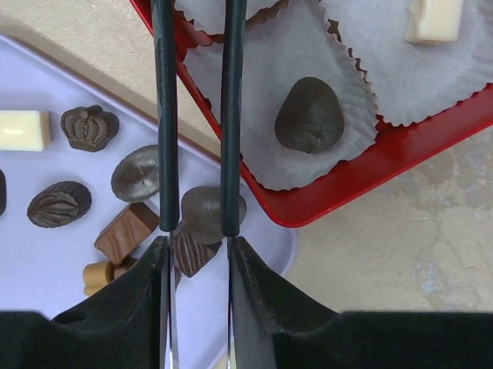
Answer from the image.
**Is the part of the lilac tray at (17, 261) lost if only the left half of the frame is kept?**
no

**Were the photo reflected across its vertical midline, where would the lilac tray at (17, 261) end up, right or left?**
right

